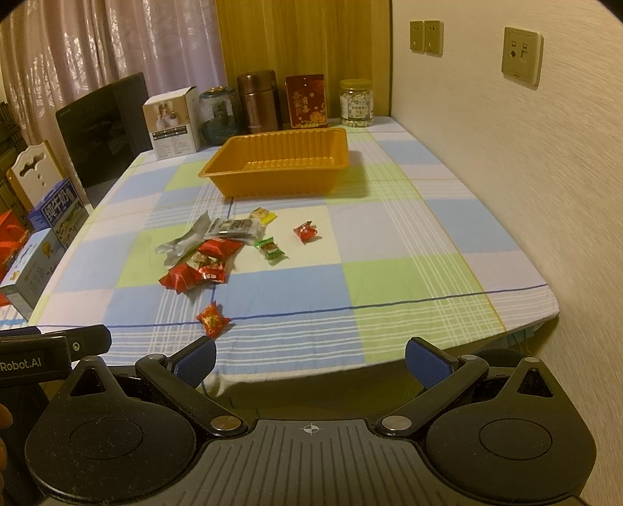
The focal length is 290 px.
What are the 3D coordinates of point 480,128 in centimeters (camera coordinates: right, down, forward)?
(30.9, -25.7, 42.1)

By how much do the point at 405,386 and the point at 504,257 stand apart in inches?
9.64

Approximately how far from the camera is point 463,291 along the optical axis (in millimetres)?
331

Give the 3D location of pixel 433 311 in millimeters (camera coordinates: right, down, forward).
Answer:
(143, 48, 316)

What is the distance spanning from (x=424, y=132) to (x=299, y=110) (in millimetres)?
344

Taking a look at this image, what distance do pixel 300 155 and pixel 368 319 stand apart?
0.448 metres

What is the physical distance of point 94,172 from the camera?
2.894ft

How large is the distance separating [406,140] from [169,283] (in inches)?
25.72

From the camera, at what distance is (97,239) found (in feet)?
1.571

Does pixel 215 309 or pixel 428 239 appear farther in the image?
pixel 428 239

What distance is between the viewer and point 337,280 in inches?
14.29

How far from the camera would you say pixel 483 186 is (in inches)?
18.15

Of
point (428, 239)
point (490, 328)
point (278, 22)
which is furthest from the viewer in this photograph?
point (278, 22)

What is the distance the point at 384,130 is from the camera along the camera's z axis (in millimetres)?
739

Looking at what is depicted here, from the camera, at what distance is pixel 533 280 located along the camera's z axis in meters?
0.328

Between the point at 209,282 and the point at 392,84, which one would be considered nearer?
the point at 209,282

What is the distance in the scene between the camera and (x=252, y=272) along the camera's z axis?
1.260 feet
